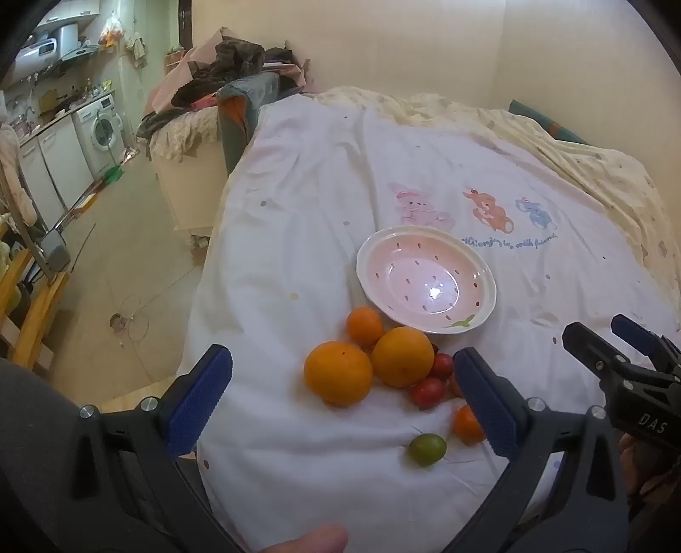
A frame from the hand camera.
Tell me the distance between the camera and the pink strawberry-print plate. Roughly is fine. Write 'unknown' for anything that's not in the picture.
Maybe 35 cm.
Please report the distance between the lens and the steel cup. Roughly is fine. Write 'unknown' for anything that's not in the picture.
unknown
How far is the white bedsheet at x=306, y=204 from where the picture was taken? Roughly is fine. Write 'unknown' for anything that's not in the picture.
It's about 42 cm away.
